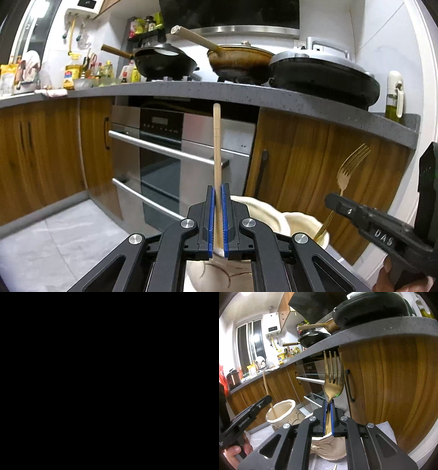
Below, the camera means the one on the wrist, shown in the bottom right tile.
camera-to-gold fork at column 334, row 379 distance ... 139 mm
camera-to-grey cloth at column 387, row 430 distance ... 171 mm
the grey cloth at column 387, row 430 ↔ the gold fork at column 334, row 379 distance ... 223 mm
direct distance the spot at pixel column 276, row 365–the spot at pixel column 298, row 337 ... 715 mm
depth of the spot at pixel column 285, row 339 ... 1497 mm
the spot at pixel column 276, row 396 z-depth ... 1081 mm
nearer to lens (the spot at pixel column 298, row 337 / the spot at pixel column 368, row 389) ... the spot at pixel column 368, row 389
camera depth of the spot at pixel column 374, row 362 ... 227 mm
